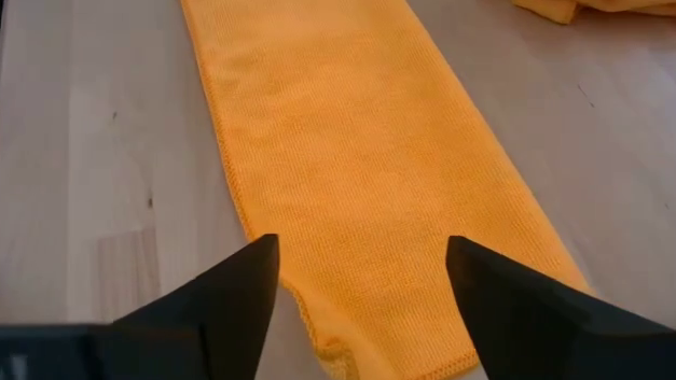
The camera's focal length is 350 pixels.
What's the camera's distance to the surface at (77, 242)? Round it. 8 in
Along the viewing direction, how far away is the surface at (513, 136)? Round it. 9 in
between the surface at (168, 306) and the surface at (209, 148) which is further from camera The surface at (209, 148)
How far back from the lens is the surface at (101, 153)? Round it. 9 in
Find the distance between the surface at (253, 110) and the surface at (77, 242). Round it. 5 in
